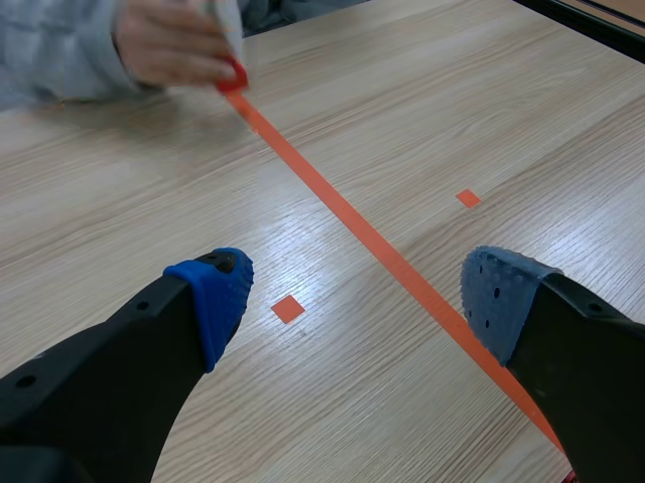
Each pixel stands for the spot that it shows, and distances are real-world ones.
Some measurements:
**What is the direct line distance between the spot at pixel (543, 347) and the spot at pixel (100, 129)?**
approx 0.473 m

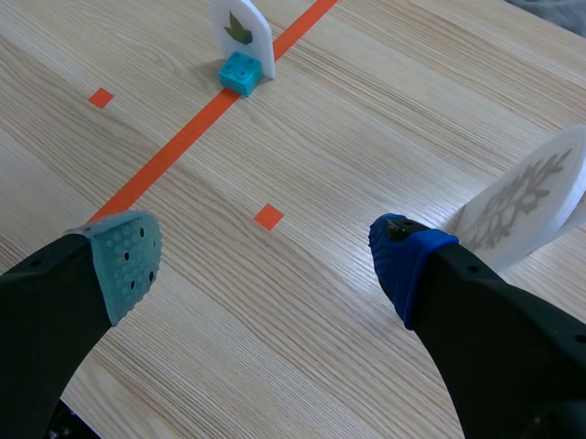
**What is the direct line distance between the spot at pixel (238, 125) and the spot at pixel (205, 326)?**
approx 0.195 m

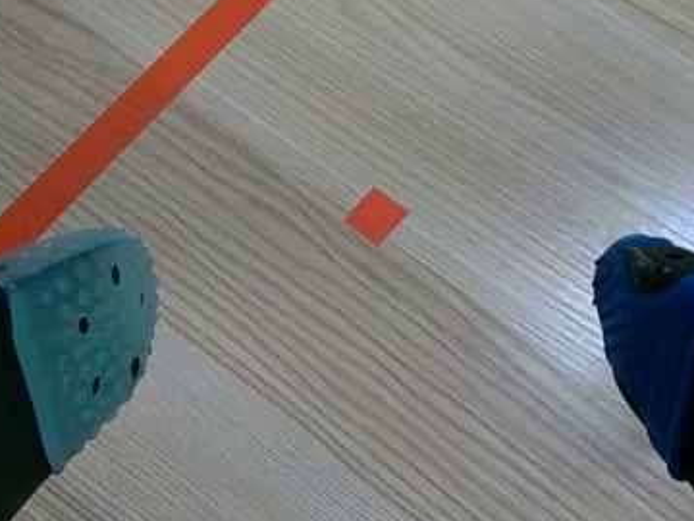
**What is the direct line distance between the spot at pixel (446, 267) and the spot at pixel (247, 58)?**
approx 0.134 m

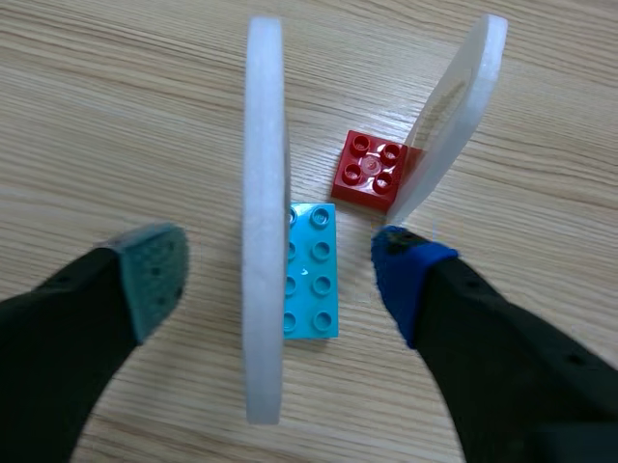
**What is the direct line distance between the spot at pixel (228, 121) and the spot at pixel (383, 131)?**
approx 0.093 m

